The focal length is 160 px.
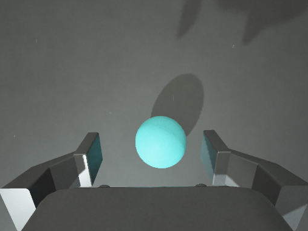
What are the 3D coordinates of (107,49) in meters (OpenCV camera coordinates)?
(-0.070, -0.098, 0.232)

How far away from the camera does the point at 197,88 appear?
0.700 ft

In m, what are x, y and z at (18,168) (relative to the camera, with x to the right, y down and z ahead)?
(-0.203, 0.079, 0.235)

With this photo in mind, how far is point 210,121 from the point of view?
209mm

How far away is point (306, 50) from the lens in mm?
202

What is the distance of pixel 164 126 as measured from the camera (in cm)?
16.4

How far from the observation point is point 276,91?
0.202 metres

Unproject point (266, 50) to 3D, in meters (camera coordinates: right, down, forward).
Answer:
(0.140, -0.081, 0.207)

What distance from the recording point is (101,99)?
22.8 centimetres

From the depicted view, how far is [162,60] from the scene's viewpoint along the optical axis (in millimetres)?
221

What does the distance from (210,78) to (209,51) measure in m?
0.036

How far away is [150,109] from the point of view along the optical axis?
218 mm

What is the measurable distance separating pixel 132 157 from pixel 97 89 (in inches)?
4.21

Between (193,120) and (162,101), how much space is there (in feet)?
0.150

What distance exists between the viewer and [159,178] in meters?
0.211
